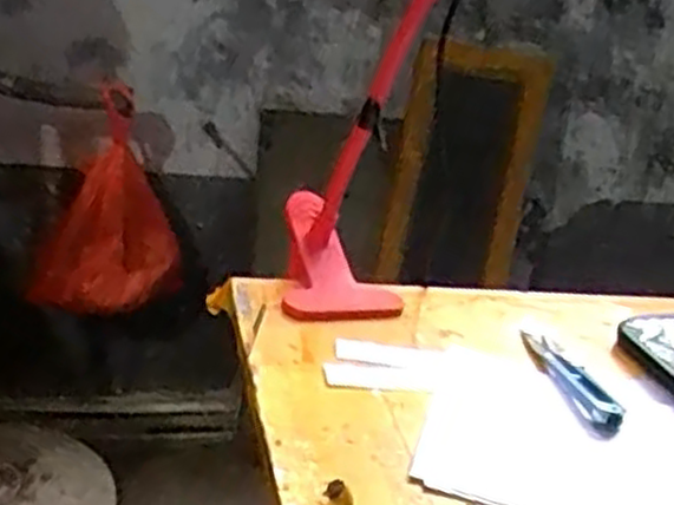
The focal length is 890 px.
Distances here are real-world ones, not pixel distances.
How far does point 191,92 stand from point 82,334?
1.582ft

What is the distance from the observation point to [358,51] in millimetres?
1483

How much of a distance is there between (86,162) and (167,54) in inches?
8.32

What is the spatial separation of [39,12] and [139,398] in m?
0.675

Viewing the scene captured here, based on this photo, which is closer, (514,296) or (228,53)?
(514,296)

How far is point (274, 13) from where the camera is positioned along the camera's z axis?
57.00 inches

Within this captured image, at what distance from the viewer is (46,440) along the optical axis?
56.46 inches

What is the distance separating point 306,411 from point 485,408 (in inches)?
3.75

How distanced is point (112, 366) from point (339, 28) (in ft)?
2.331

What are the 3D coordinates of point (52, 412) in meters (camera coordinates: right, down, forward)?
(-0.507, 0.285, 1.591)

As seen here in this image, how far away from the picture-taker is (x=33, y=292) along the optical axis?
148.8 cm

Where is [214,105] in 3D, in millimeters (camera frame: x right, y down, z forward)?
(-203, -243, 1477)

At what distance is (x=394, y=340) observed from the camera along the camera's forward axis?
50.3 cm

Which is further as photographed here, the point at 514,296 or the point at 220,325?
the point at 220,325

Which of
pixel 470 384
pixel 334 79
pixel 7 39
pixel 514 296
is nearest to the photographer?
pixel 470 384

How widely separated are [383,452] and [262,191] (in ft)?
3.758

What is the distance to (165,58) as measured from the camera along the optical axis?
1420 millimetres

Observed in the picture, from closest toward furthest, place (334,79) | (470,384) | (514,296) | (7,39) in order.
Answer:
(470,384) → (514,296) → (7,39) → (334,79)

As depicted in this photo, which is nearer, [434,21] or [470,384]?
[470,384]

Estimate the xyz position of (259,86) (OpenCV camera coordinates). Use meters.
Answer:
(-0.129, -0.275, 1.483)

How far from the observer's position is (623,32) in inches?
62.16

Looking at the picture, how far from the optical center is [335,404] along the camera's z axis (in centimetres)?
43.5

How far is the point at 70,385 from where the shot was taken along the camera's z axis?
5.276 feet
